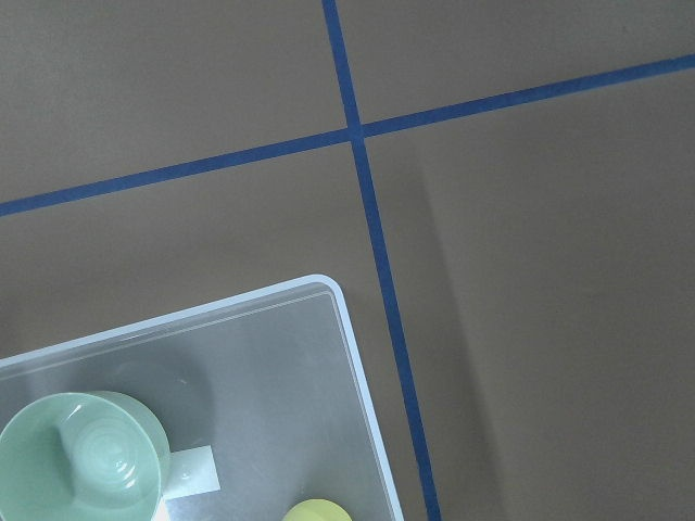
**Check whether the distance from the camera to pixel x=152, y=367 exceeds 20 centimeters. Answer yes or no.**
yes

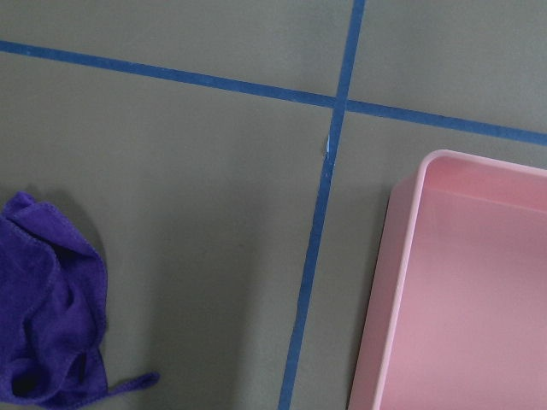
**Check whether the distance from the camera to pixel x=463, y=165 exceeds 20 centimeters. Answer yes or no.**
yes

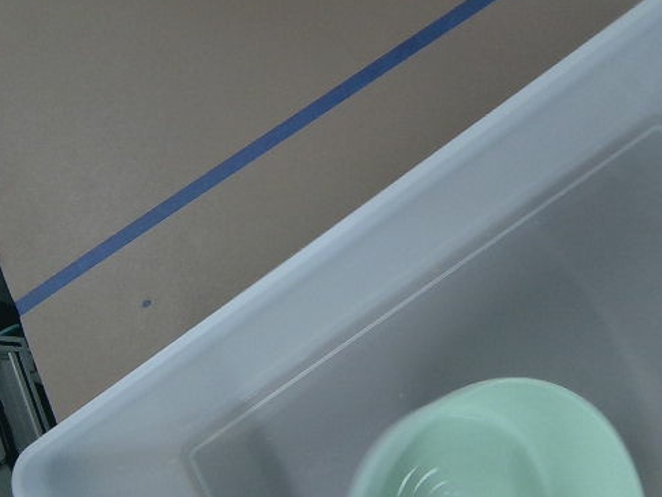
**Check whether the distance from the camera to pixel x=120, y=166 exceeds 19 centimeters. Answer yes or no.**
yes

